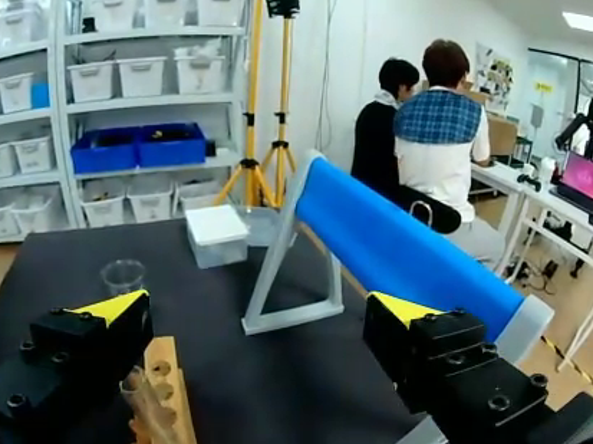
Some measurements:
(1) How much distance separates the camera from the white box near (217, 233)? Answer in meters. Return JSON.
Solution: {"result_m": 0.565}
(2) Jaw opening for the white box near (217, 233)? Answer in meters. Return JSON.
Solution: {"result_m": 0.111}
